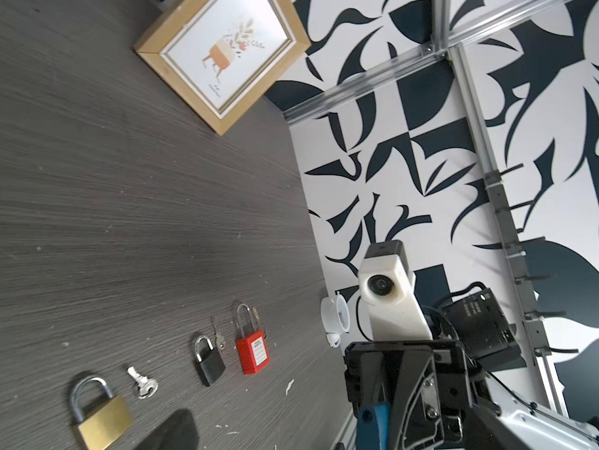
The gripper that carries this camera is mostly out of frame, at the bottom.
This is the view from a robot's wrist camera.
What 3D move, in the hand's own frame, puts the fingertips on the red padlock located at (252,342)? It's 9.8 centimetres left, 19.4 centimetres down and 25.6 centimetres forward.
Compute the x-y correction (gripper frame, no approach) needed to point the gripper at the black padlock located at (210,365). It's 13.0 centimetres left and 17.0 centimetres down.
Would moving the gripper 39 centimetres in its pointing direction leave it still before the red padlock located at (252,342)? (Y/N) N
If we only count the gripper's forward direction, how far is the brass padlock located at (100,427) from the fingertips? About 9.1 centimetres along the axis.
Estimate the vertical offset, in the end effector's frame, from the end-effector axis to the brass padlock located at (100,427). The gripper should go 12.4 centimetres down.
